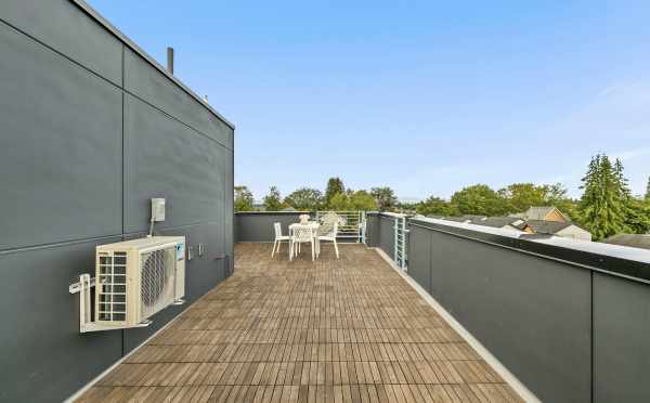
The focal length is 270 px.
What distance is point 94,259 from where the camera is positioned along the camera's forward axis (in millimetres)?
1783

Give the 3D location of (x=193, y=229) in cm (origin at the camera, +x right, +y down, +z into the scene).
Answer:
(-152, 32, 313)

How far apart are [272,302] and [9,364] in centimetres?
212

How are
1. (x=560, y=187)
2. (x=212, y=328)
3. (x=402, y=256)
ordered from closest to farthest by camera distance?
(x=212, y=328) → (x=402, y=256) → (x=560, y=187)

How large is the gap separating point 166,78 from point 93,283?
1933mm

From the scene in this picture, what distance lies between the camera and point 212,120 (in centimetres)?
369

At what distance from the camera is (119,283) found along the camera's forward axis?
169 centimetres

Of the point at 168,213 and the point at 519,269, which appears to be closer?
the point at 519,269

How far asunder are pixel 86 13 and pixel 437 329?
3535 millimetres

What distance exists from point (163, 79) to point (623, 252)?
342cm

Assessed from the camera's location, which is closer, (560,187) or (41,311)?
(41,311)

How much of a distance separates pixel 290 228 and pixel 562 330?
4.74 metres

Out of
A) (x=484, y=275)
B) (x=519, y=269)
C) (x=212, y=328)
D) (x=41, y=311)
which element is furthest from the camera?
(x=212, y=328)

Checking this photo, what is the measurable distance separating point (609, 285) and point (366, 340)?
163 centimetres

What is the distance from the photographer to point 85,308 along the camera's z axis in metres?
1.69

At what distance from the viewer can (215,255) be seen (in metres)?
3.75

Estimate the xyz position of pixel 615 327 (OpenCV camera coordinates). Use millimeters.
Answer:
(1207, 524, 1129)

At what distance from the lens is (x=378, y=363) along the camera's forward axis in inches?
77.4

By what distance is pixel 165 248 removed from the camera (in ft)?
6.46

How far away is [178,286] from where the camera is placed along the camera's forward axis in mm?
2135

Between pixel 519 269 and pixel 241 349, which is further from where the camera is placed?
pixel 241 349

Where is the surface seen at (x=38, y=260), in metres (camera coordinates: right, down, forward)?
(-1.53, 0.31, 1.45)

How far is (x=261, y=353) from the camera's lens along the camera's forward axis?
6.87ft
